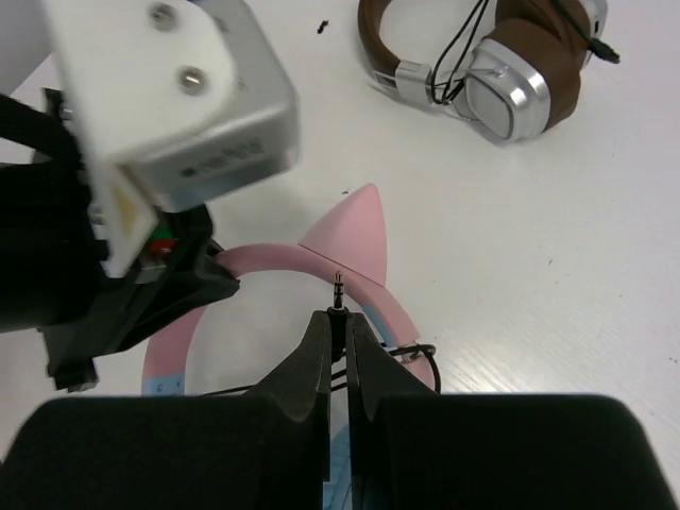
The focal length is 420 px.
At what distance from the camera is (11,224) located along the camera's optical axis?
0.12 m

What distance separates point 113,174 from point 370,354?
7.1 cm

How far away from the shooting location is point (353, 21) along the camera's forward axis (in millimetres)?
373

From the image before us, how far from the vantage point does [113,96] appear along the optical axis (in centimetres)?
8.2

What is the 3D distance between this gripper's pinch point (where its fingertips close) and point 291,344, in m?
0.17

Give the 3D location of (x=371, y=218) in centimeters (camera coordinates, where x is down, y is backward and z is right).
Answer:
(-2.0, -20.4, 1.1)

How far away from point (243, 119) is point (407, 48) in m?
0.31

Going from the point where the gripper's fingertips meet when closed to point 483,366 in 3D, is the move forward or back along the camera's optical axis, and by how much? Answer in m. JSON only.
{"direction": "forward", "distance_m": 0.138}

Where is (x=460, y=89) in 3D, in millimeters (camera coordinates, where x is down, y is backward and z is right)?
(-124, -303, 82)

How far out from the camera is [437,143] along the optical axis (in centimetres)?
33.1

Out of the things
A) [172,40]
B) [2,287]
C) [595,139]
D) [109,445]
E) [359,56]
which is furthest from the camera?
[359,56]

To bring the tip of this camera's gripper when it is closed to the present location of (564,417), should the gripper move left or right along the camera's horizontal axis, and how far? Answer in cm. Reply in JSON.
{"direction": "right", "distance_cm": 2.0}

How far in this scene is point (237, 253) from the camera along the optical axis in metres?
0.22

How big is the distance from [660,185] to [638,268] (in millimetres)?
64

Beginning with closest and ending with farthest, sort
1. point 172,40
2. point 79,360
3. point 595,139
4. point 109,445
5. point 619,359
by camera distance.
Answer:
point 109,445 → point 172,40 → point 79,360 → point 619,359 → point 595,139

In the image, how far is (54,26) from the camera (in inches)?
3.25

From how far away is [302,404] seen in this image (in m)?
0.07

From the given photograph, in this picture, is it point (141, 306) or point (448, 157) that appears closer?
point (141, 306)

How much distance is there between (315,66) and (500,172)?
0.19 metres

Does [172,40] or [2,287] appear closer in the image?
[172,40]

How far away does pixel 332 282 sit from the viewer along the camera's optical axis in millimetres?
196

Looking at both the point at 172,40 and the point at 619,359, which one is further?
the point at 619,359

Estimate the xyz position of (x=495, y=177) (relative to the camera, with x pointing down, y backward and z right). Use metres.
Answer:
(-0.062, -0.316, 0.112)

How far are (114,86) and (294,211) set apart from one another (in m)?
0.26

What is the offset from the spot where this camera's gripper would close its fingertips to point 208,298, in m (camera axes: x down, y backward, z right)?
(-0.001, -0.073, -0.071)

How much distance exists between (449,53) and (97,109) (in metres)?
0.33

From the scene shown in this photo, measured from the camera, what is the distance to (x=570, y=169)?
0.31 meters
